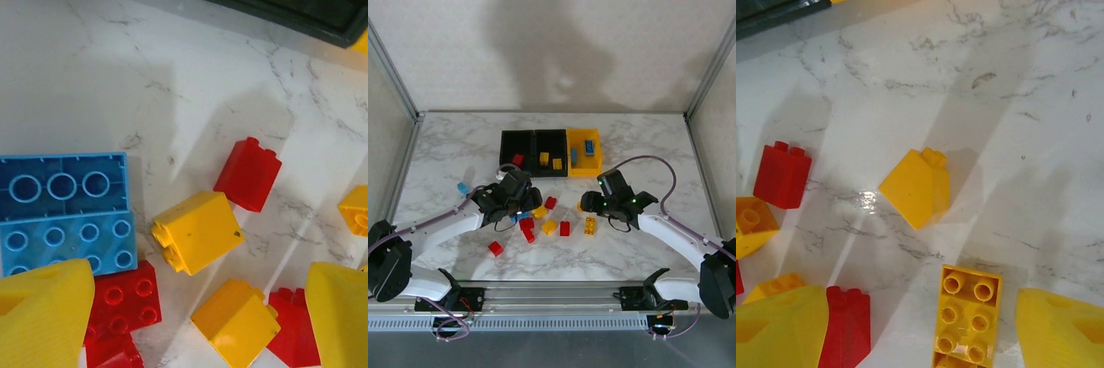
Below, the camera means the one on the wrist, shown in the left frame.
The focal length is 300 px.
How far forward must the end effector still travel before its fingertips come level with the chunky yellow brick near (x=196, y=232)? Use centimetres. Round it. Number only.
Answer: 6
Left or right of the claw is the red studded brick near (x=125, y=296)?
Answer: left
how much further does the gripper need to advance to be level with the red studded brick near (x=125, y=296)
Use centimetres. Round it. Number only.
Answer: 4
